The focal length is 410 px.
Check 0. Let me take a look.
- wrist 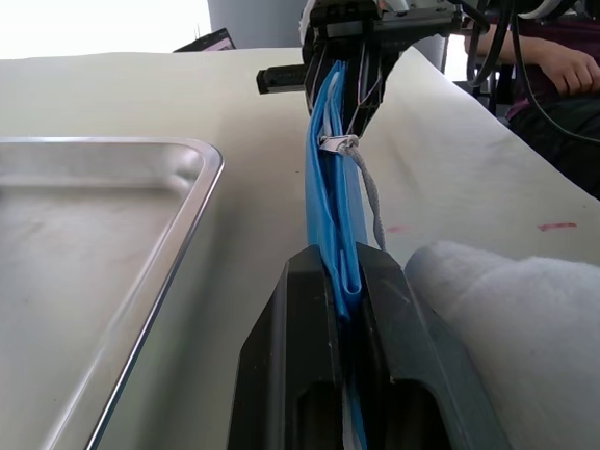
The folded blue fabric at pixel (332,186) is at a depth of 98 millimeters.
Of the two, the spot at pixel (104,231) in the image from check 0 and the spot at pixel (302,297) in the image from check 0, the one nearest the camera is the spot at pixel (302,297) in the image from check 0.
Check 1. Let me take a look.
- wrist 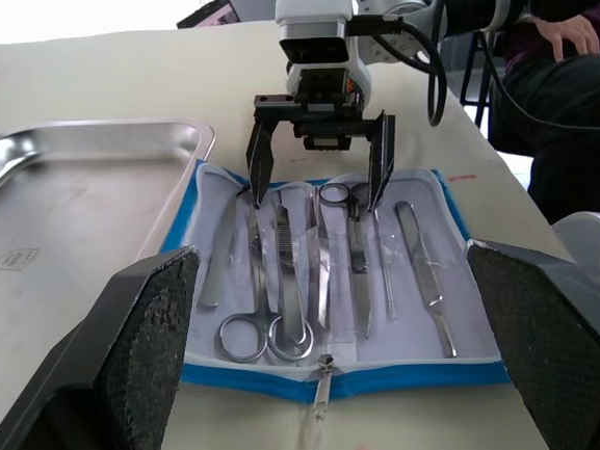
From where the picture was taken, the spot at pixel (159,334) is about 76 millimeters away.
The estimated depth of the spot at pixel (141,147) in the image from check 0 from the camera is 272 millimeters.
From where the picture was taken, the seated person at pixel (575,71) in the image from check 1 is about 814 millimeters away.
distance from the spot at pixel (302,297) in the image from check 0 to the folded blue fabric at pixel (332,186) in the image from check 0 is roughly 37 millimeters
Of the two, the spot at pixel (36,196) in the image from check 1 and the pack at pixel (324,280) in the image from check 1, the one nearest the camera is the pack at pixel (324,280) in the image from check 1.
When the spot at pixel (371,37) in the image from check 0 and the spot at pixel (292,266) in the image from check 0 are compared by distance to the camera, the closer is the spot at pixel (292,266) in the image from check 0.
